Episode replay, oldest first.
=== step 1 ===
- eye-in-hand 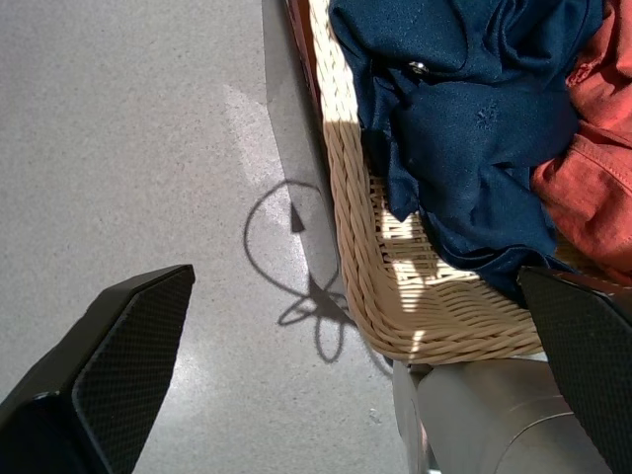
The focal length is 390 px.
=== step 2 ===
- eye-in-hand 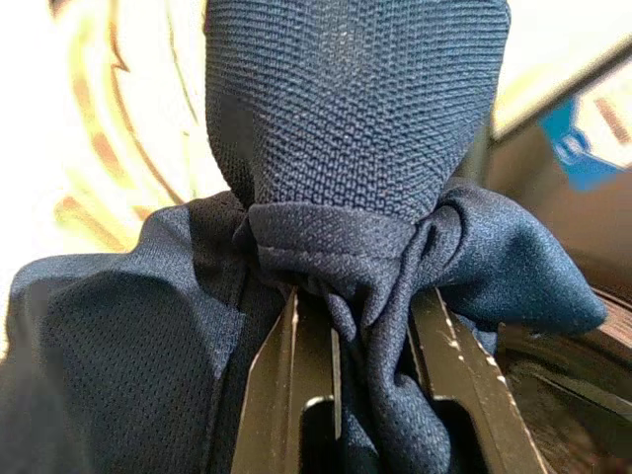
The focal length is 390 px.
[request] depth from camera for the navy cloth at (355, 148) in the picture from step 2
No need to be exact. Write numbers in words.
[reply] three inches
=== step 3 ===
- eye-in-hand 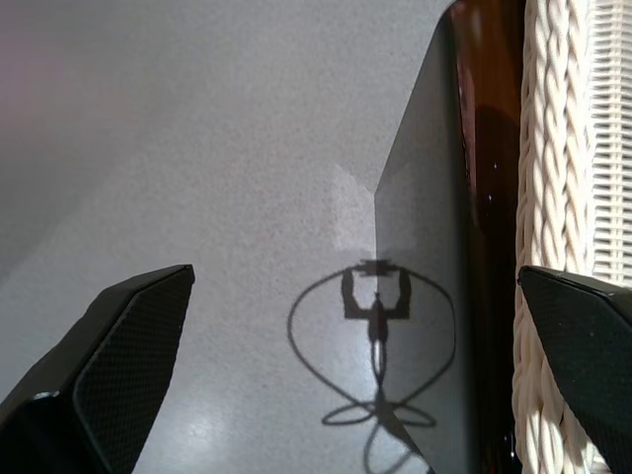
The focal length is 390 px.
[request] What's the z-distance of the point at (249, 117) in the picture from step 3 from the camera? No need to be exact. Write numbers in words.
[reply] twenty-five inches
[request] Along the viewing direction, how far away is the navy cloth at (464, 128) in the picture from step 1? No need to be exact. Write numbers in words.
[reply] seven inches
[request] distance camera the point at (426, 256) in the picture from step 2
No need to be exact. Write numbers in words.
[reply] three inches
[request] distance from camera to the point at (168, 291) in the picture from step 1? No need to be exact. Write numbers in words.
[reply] four inches
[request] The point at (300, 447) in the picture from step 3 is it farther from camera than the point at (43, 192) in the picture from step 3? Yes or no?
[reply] no
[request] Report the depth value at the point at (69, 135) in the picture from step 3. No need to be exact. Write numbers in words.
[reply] twenty-eight inches
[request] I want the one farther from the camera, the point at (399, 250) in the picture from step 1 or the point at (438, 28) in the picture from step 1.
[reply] the point at (399, 250) in the picture from step 1
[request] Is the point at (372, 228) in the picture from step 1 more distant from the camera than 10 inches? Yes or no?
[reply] no
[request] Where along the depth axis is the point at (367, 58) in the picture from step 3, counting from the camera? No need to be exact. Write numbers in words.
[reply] twenty-four inches
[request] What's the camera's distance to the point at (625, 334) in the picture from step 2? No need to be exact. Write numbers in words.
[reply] ten inches
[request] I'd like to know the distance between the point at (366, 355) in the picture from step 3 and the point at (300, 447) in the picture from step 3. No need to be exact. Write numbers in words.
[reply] six inches
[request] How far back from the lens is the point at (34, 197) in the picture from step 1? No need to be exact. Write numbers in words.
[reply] twenty-five inches
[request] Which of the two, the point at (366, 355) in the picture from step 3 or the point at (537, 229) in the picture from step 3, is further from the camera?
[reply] the point at (366, 355) in the picture from step 3
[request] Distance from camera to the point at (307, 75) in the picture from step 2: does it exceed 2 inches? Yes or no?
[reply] yes
